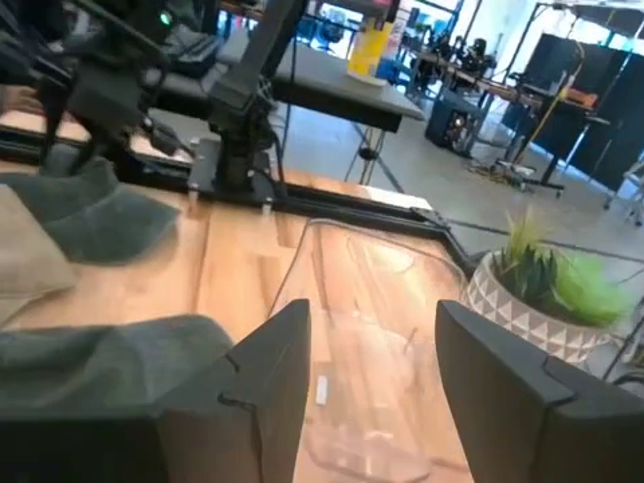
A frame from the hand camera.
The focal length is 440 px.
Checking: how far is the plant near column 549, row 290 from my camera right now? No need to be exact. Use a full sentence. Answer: From the viewpoint of this photo, the plant near column 549, row 290 is 0.4 meters away.
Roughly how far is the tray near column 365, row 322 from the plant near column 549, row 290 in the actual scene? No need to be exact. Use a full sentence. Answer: In the real scene, the tray near column 365, row 322 and the plant near column 549, row 290 are separated by 0.2 meters, point to point.
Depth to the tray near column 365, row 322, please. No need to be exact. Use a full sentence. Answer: Looking through the camera, the tray near column 365, row 322 is about 0.5 meters away.
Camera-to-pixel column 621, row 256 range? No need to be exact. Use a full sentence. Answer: The photo places pixel column 621, row 256 at a depth of 3.3 meters.
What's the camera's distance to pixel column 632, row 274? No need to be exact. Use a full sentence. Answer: From where the picture was taken, pixel column 632, row 274 is about 3.0 meters away.
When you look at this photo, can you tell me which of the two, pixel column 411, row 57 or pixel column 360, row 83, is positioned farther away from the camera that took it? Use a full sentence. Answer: Of pixel column 411, row 57 and pixel column 360, row 83, the one sitting further away is pixel column 411, row 57.
